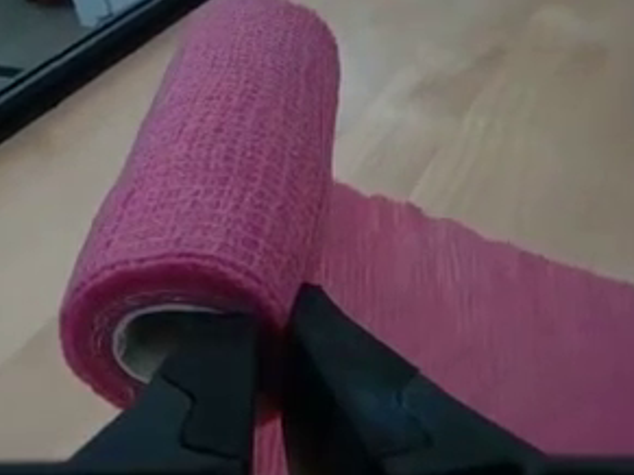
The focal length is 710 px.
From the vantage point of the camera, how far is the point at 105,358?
0.332ft

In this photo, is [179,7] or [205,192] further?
[179,7]

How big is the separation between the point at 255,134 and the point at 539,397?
0.129 metres

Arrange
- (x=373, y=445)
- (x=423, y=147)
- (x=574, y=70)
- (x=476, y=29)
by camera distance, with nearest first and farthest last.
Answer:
1. (x=373, y=445)
2. (x=423, y=147)
3. (x=574, y=70)
4. (x=476, y=29)

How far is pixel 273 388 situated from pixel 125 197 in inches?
1.41

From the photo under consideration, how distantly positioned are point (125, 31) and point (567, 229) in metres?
0.287

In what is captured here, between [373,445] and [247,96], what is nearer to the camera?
[373,445]

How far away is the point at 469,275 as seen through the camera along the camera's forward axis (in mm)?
242

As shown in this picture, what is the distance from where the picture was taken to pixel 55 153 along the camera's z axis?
13.32 inches

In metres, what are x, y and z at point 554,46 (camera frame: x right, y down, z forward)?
(0.115, -0.094, 0.364)

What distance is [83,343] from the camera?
9.9 cm

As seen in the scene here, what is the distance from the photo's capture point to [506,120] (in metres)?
0.316

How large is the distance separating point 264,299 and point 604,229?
0.634 ft

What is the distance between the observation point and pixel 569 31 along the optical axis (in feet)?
1.229

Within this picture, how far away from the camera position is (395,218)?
10.52 inches

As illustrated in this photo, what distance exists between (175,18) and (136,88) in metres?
0.091

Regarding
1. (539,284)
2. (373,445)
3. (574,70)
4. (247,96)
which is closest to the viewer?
(373,445)

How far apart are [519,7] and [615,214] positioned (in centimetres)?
18.5

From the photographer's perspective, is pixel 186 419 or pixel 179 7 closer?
pixel 186 419

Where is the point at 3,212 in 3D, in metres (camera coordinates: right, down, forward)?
(-0.142, -0.011, 0.303)

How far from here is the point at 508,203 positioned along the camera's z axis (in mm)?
272

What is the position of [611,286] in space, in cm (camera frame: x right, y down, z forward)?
(8.8, 1.5, 23.4)

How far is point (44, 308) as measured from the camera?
251mm
